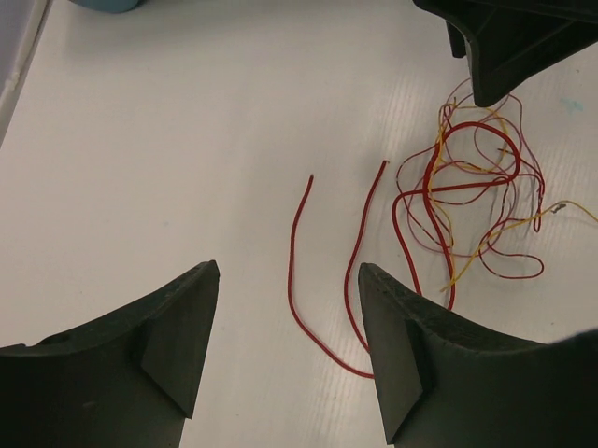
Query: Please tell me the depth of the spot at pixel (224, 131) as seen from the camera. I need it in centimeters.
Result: 37.6
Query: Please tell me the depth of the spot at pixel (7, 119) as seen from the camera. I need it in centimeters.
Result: 47.8
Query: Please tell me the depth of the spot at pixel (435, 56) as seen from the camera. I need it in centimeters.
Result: 32.5
